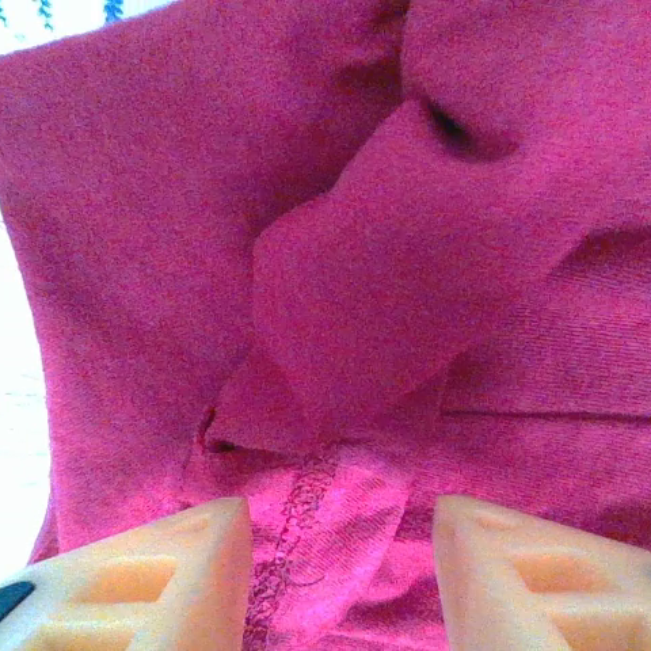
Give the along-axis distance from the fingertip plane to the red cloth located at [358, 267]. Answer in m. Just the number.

0.020

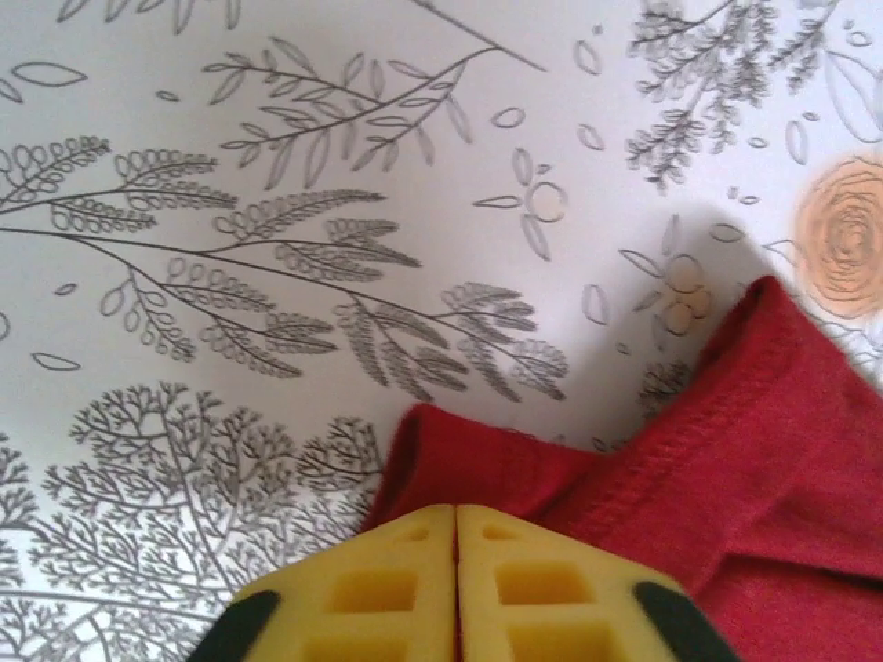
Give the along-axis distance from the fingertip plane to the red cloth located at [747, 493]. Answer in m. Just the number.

0.012

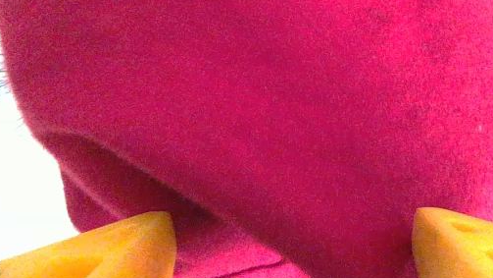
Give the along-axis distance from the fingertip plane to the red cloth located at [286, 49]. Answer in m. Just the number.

0.042

